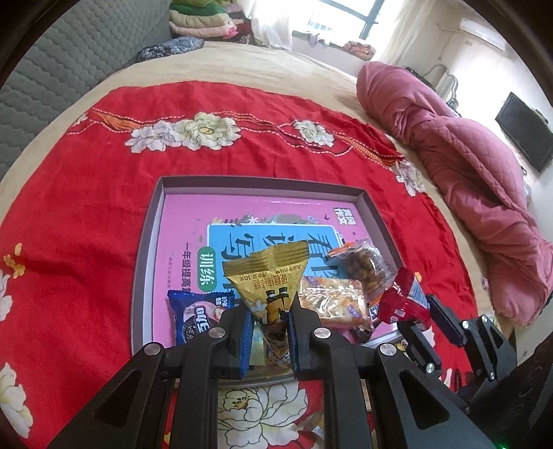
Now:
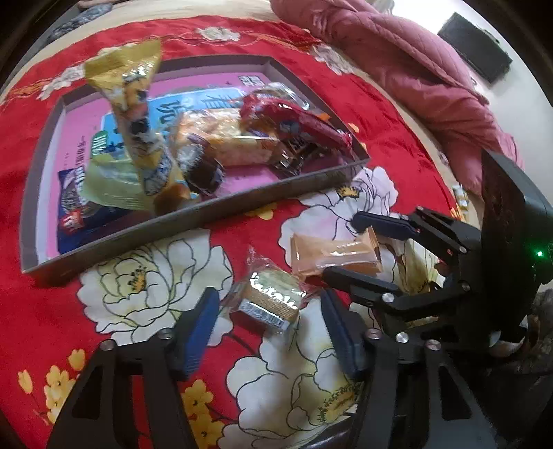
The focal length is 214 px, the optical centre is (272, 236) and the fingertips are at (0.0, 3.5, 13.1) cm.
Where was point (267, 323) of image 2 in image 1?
[320, 437]
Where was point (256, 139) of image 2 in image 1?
[353, 317]
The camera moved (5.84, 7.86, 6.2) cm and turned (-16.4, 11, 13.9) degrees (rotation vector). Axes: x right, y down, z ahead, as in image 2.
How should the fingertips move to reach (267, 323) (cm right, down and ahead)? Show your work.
In image 1: (320, 437)
Lens distortion: too large to triangulate
Depth by eye ~ 11.8 cm
Right of the camera ~ -0.3 cm
Down from the camera ~ 5.1 cm
Offset = (right, down, depth) - fingertips = (-0.3, 5.1, 11.8) - (0.0, 3.5, 13.1) = (-0.3, 1.6, -1.3) cm
If I closed now, would that point be between the fingertips? maybe
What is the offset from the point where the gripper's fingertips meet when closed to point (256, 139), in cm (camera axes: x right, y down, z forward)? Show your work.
In image 1: (353, 317)
Lens distortion: too large to triangulate
Depth by eye ~ 14.6 cm
Right of the camera ~ -1.1 cm
Down from the camera ~ -7.2 cm
Offset = (right, down, depth) - fingertips = (-1.1, -7.2, 14.6) - (0.0, 3.5, 13.1) = (-1.1, -10.7, 1.5) cm
If I closed now, would that point be between the fingertips? no
